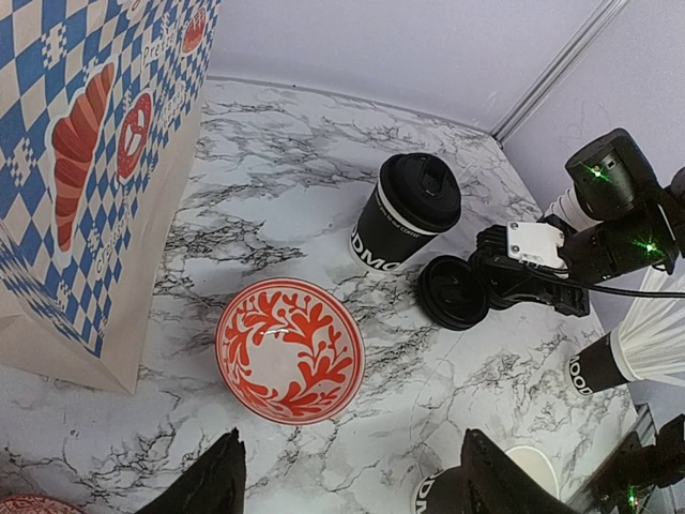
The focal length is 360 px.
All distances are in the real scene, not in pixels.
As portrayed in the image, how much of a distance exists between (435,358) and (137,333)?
29.3 centimetres

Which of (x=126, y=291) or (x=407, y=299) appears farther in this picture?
(x=407, y=299)

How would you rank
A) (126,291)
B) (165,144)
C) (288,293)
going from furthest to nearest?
(288,293), (165,144), (126,291)

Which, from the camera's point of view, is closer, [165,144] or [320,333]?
[165,144]

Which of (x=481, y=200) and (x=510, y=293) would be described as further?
(x=481, y=200)

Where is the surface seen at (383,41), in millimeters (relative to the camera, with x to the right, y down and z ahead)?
(60, -387, 545)

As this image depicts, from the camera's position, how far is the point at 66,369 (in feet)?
0.645

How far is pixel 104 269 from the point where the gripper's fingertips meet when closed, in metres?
0.150

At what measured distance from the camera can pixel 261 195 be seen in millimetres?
397

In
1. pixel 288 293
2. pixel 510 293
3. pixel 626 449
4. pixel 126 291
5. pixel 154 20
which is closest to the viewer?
pixel 154 20

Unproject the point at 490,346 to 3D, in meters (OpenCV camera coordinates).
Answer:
(0.176, 0.102, 0.419)

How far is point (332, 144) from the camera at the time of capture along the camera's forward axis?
1.643 ft

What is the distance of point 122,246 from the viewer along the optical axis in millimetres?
183

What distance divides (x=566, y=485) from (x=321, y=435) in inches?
13.55

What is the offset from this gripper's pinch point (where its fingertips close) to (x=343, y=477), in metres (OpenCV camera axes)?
(-0.006, 0.127, 0.178)

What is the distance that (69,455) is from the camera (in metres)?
0.188

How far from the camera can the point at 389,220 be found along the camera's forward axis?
1.079 ft

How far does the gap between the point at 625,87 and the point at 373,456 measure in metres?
0.816

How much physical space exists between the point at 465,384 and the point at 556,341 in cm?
21.9

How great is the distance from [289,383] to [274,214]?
7.41 inches

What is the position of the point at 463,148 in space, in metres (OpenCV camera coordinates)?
(0.229, -0.231, 0.673)

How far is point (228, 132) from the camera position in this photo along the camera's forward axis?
0.429 metres

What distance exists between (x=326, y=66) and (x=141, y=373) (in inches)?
21.56

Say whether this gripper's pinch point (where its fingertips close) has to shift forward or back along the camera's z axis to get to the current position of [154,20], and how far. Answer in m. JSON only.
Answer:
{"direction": "forward", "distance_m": 0.038}

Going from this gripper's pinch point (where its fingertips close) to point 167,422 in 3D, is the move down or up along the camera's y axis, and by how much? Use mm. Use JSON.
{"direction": "down", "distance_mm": 70}

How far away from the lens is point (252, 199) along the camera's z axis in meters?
0.387

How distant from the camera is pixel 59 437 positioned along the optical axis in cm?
19.1
